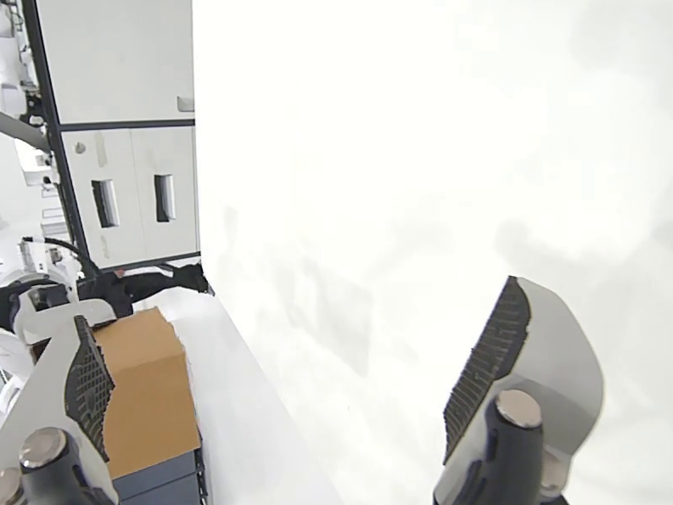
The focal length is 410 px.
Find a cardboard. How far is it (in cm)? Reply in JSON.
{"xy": [151, 425], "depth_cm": 26.1}
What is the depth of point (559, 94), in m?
0.176
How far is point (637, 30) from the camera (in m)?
0.143
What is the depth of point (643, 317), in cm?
16.4
